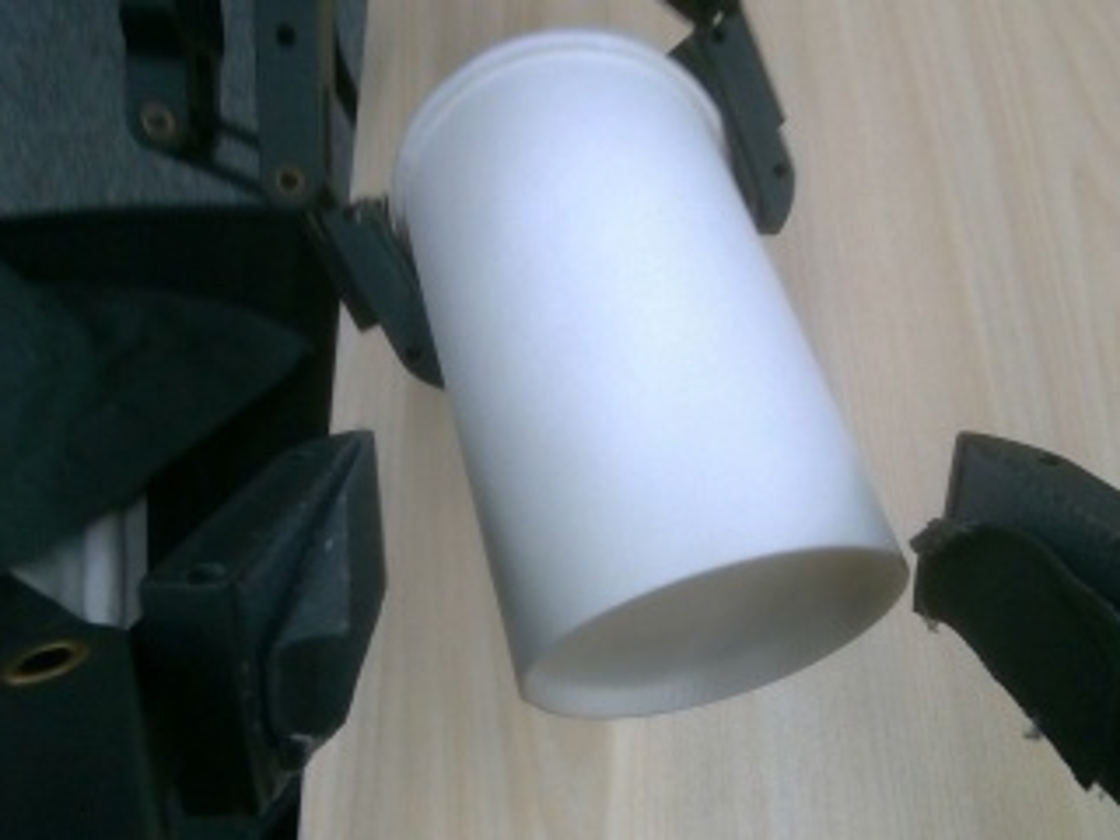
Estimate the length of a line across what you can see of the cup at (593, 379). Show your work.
True size ~ 4.9 cm
Opposite edges: (460, 435), (787, 299)
Apparent size = sqrt((787 - 460)**2 + (435 - 299)**2) = 354 px
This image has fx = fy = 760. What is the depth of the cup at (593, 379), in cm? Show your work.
Distance from the camera = focal length * true size / apparent size = 760 * 4.9 / 354 = 10.5 cm
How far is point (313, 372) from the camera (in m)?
0.306
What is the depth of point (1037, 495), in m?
0.079
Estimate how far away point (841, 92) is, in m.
0.258
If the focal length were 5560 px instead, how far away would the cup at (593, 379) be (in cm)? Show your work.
Distance from the camera = focal length * true size / apparent size = 5560 * 4.9 / 354 = 77.0 cm
